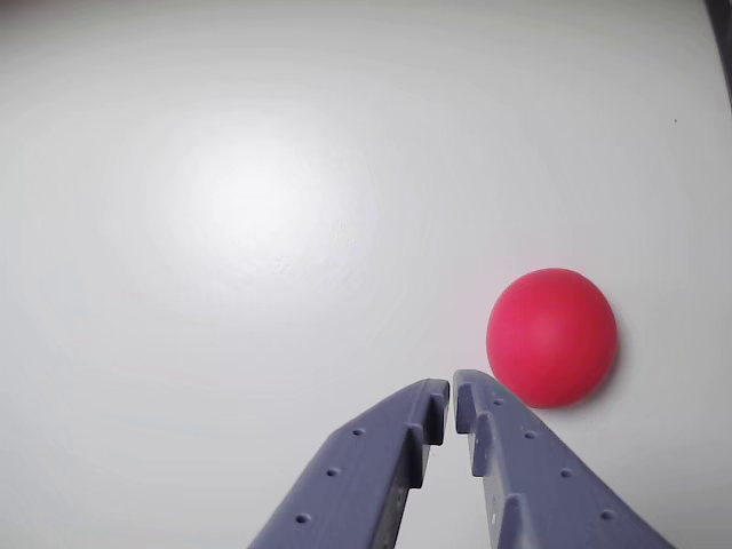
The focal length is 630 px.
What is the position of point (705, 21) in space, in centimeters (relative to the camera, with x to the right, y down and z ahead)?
(18.5, -15.7, 32.4)

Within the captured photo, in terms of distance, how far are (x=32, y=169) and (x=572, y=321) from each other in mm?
309

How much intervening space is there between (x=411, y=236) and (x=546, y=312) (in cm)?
8.3

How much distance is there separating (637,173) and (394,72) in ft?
0.453

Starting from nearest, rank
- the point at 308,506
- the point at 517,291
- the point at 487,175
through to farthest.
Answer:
the point at 308,506 → the point at 517,291 → the point at 487,175

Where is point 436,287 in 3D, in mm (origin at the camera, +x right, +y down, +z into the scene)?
(12, 8, 302)

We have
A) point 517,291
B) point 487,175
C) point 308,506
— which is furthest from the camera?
point 487,175

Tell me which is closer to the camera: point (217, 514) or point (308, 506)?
point (308, 506)

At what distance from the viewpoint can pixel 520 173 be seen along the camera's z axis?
0.308 m

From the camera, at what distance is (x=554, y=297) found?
25.6 cm

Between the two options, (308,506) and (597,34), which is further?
(597,34)

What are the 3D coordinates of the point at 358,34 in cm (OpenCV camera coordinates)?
(-2.8, -12.6, 31.5)

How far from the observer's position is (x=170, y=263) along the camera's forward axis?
0.301 m

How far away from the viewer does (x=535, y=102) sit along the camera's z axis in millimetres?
312

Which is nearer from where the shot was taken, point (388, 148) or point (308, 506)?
point (308, 506)

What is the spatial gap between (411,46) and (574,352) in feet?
0.586

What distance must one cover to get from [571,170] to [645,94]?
2.69 inches

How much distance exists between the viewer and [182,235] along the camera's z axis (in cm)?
30.3

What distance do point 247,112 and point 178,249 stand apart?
0.079 meters

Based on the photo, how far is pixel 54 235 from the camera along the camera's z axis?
30.1 cm

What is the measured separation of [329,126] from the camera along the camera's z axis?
309mm

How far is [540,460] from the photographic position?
0.324ft

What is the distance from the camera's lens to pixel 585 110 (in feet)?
1.025
